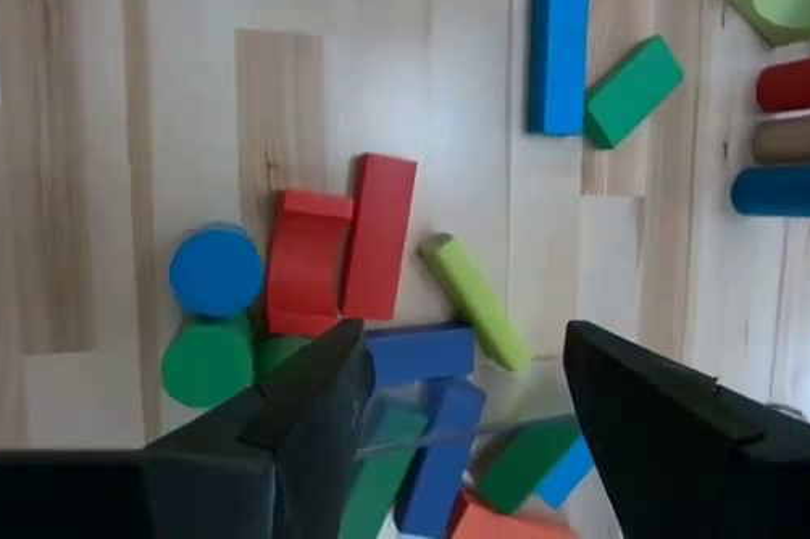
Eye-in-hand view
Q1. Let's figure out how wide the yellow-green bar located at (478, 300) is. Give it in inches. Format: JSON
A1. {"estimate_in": 0.8}

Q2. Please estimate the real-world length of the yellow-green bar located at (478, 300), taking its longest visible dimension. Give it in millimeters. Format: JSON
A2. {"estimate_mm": 80}

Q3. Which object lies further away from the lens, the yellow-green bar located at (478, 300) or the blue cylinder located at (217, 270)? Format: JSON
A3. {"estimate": "yellow-green bar"}

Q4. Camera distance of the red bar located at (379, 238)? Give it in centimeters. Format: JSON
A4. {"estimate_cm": 23.6}

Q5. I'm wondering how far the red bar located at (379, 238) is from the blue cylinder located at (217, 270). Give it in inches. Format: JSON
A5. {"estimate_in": 3.2}

